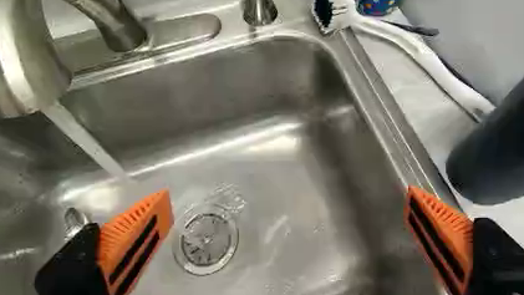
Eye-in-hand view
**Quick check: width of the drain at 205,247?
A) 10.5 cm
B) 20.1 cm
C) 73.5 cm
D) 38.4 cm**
A

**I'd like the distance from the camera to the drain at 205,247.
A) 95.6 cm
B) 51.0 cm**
B

